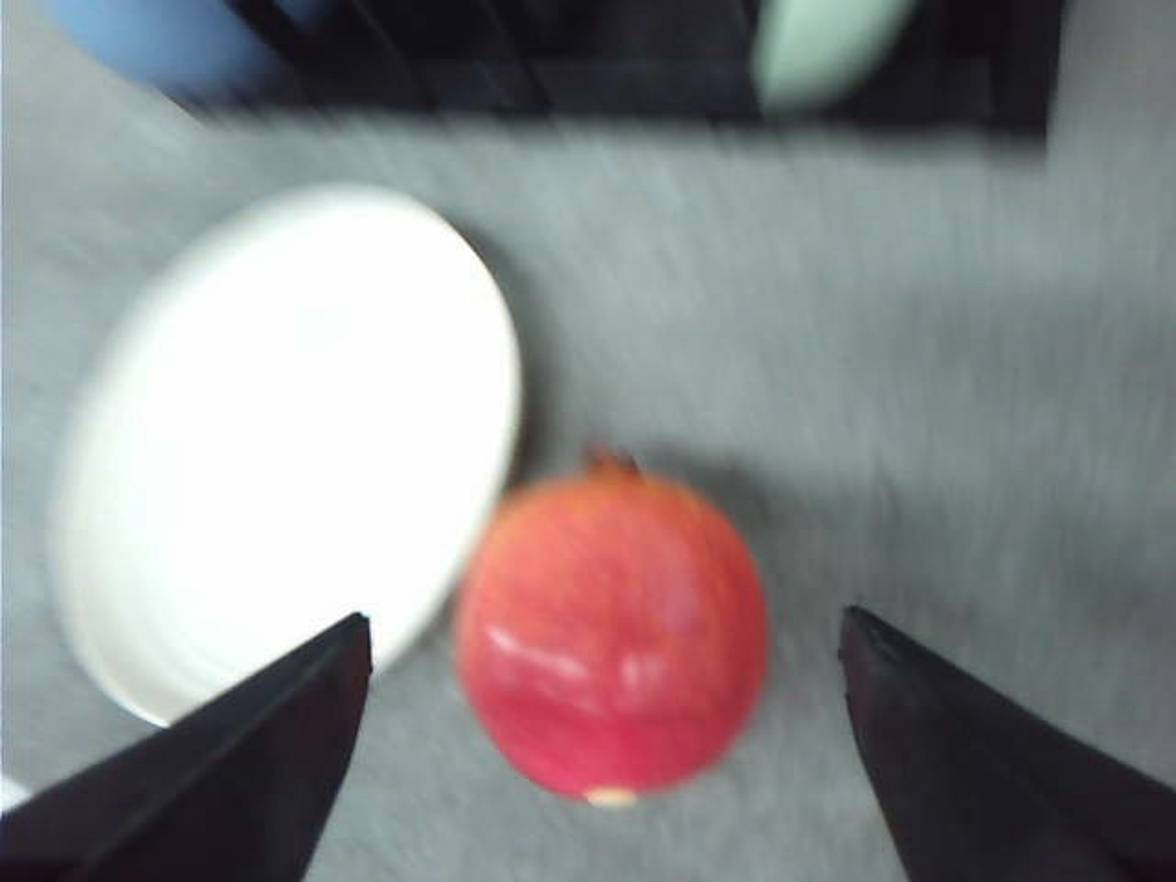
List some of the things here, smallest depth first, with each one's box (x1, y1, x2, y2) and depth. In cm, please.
- red pomegranate: [456, 454, 766, 805]; 17.7 cm
- light green object: [752, 0, 917, 114]; 19.9 cm
- white oval plate: [50, 187, 522, 724]; 32.3 cm
- blue object: [46, 0, 336, 97]; 33.1 cm

